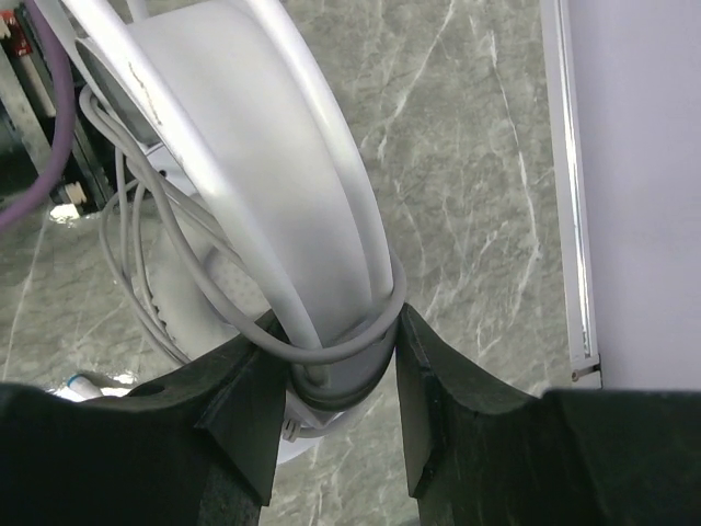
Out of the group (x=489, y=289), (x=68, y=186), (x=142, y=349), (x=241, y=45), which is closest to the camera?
(x=241, y=45)

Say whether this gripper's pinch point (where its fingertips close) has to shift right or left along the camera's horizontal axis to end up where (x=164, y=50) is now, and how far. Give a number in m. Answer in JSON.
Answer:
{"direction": "left", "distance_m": 0.037}

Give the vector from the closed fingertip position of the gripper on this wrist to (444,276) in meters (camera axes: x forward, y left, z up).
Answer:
(0.230, -0.080, 0.005)

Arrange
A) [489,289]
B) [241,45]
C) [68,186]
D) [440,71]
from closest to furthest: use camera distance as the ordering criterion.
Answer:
[241,45] → [68,186] → [440,71] → [489,289]

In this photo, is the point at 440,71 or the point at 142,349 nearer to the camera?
the point at 142,349

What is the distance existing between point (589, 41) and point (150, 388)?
50.7 centimetres

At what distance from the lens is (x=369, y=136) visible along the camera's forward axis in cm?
34.8

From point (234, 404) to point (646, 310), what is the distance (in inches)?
18.54

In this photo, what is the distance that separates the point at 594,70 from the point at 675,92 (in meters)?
0.086

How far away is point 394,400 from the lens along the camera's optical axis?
0.368 metres

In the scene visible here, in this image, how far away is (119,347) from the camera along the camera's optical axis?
0.961 feet

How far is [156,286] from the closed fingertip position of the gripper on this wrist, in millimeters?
174

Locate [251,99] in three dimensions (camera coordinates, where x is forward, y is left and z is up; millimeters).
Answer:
(100, 25, 38)

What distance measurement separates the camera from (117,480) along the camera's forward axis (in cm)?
4.7

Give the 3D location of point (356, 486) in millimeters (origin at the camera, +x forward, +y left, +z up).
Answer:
(361, 2, -189)

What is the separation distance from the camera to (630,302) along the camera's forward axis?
44.4 centimetres

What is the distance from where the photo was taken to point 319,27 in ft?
1.078

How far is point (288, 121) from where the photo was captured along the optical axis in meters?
0.104

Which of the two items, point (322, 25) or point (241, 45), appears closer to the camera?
point (241, 45)

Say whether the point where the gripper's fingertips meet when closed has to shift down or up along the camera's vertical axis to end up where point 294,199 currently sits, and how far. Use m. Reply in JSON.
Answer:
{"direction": "up", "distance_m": 0.033}

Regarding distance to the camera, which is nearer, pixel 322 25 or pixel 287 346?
pixel 287 346

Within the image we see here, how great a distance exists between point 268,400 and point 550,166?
39.5 cm

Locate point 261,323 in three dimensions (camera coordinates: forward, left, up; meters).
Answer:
(0.121, 0.027, -0.018)

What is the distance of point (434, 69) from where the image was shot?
0.365 m

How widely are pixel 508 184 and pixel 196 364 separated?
363mm

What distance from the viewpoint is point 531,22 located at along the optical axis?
0.397m

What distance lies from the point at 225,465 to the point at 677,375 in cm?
47.9
